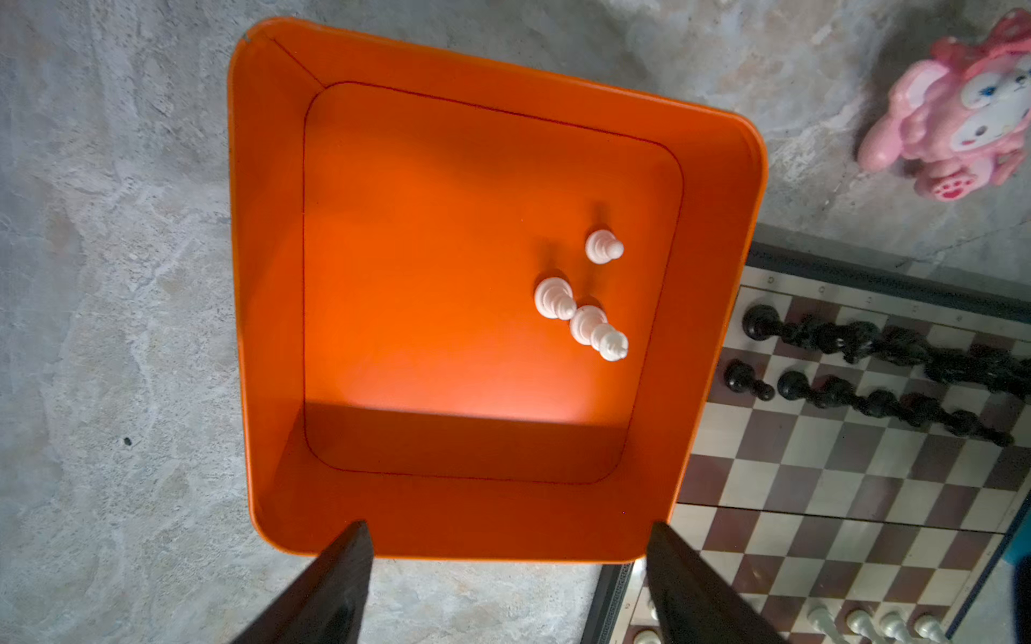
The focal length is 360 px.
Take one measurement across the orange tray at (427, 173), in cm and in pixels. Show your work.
Actual span ≈ 18.3 cm
Edge pixels: (235, 273), (711, 373)
Apparent span = √((711 − 235)² + (373 − 273)²) = 486 px
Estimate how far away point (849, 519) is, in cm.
23.7
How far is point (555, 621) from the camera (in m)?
0.254
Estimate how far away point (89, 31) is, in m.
0.146
